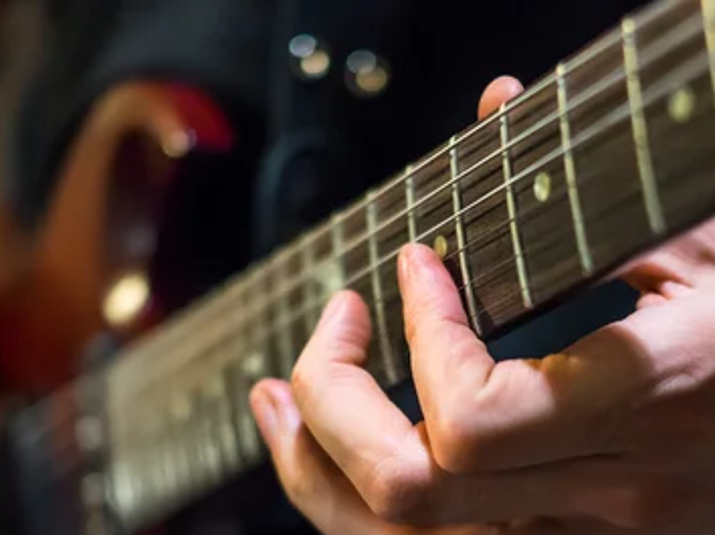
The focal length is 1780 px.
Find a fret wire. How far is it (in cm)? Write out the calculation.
Position in the image: (572, 176)
Edges: (558, 65), (586, 273)
Size in the image = √((586 − 558)² + (273 − 65)²) = 210 px
True size ≈ 4.6 cm
Depth = focal length × true size / size in the image = 1780 × 4.6 / 210 = 39.0 cm
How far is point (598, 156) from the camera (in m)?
0.382
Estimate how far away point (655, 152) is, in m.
0.369
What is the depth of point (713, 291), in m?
0.399
